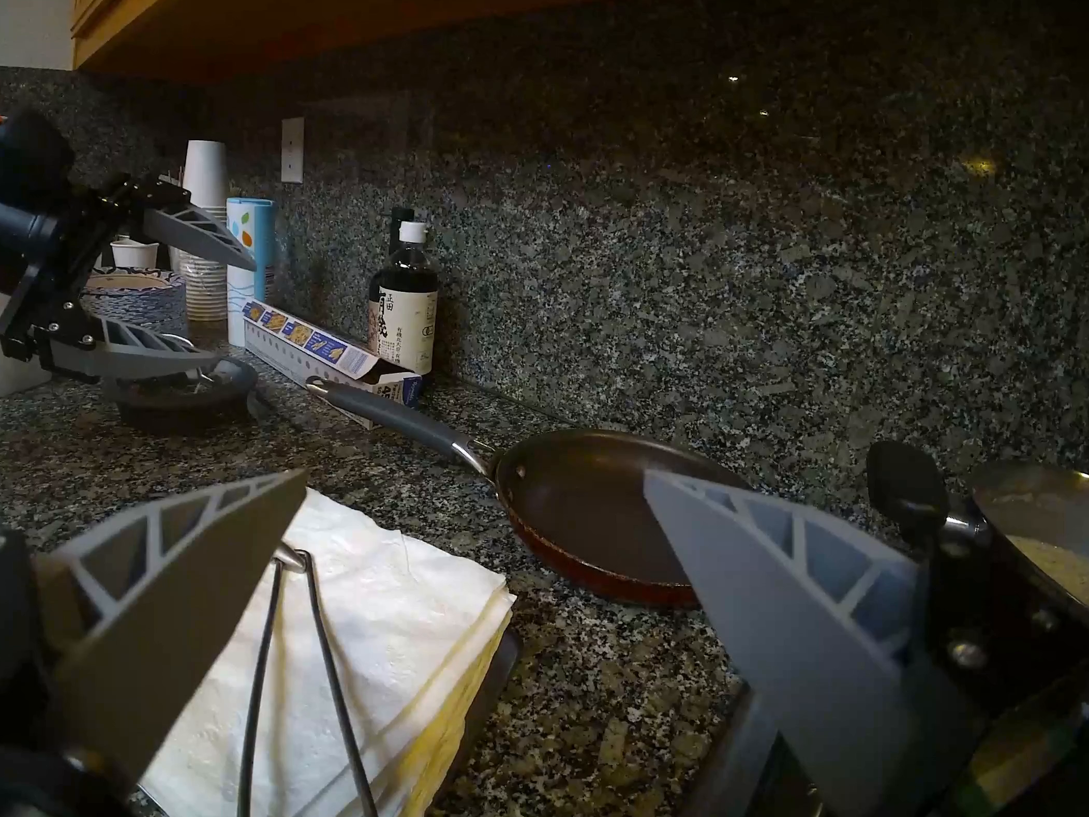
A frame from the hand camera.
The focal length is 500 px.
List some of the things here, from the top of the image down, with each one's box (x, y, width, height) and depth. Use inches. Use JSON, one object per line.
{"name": "white paper cup stack", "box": [174, 140, 54, 182], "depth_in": 30.4}
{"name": "dark glass bottle", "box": [376, 221, 63, 154], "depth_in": 22.4}
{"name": "patterned paper bowl stack", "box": [82, 268, 106, 69], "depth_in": 24.7}
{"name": "cardboard box", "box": [242, 300, 181, 129], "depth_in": 22.5}
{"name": "black round dish", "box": [102, 356, 155, 79], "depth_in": 18.3}
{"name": "frying pan", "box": [306, 378, 443, 229], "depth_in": 16.1}
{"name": "dark baking tray", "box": [435, 628, 87, 174], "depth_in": 10.3}

